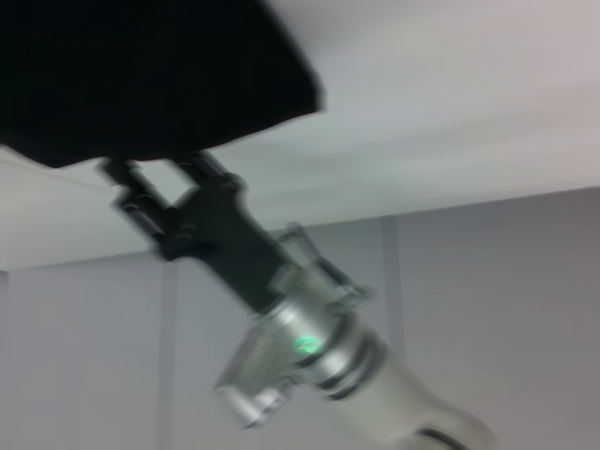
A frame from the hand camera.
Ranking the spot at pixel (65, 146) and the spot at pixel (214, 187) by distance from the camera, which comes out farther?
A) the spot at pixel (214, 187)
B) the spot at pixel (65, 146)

B

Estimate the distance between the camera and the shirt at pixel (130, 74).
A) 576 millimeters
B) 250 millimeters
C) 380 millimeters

C

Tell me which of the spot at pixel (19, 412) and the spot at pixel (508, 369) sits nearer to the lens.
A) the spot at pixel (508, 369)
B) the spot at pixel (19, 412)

A

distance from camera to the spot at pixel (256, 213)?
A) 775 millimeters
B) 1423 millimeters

A

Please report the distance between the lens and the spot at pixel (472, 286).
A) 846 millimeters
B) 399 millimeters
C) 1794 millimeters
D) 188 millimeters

A

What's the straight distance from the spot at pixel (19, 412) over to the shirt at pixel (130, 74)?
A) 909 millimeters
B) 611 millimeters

A

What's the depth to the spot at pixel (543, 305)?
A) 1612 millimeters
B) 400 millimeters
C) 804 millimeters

C

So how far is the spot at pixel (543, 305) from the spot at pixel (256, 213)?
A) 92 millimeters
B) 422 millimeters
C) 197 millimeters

B

